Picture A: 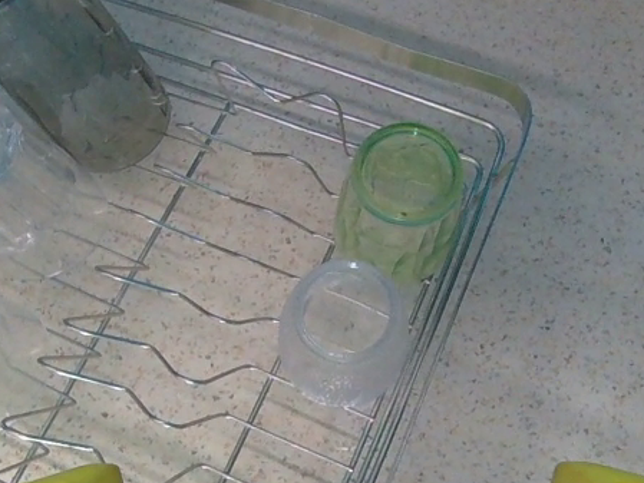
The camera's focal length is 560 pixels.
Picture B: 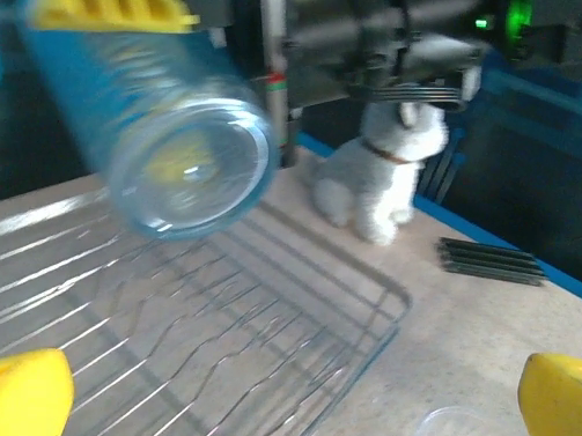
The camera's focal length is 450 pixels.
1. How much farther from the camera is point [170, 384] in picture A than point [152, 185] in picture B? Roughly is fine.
7 inches.
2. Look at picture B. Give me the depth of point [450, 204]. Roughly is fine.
32 inches.
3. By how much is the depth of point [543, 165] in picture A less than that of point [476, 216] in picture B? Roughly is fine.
15 inches.
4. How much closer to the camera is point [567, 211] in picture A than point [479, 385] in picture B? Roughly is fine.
4 inches.
